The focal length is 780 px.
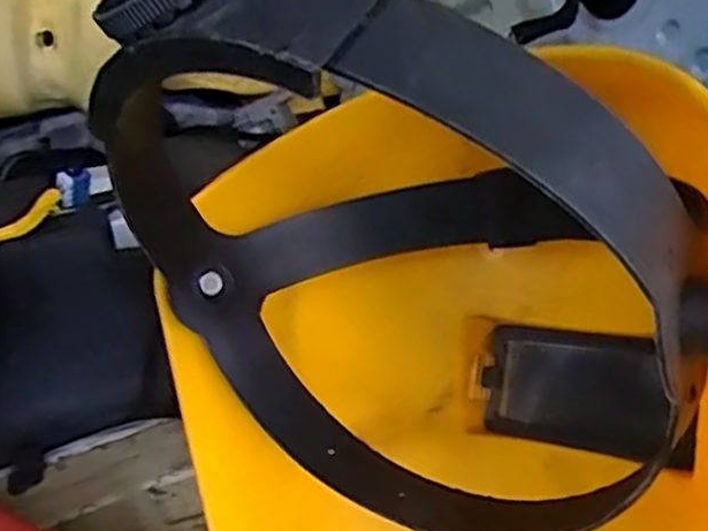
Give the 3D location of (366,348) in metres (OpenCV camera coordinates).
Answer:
(0.006, 0.040, 0.362)

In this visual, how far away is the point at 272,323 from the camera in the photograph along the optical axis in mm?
337

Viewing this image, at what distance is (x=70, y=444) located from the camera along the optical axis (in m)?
0.88

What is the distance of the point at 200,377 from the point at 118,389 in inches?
24.28

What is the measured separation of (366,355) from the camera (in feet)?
1.19

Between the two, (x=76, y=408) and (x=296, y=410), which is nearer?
(x=296, y=410)

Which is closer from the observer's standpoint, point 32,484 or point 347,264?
point 347,264

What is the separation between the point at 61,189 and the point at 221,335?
27.37 inches

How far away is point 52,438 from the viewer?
874mm

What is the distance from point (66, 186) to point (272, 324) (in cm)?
69.4

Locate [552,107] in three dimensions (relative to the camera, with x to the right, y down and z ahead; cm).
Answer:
(4.0, -3.0, 16.0)

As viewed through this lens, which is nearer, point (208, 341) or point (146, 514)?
point (208, 341)

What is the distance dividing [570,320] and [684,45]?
0.54m

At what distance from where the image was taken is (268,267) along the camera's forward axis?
0.33 meters

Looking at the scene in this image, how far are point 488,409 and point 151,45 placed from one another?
0.826ft

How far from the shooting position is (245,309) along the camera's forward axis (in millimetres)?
332

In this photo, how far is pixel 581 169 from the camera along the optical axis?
6.34 inches

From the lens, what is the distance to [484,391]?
1.233ft

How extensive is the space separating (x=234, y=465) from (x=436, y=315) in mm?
117

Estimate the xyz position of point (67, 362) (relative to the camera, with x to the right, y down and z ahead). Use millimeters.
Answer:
(-321, 114, 898)

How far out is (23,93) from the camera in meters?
1.19

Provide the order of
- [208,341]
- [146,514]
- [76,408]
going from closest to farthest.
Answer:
[208,341]
[146,514]
[76,408]

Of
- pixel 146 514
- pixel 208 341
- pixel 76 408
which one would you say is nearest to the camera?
pixel 208 341
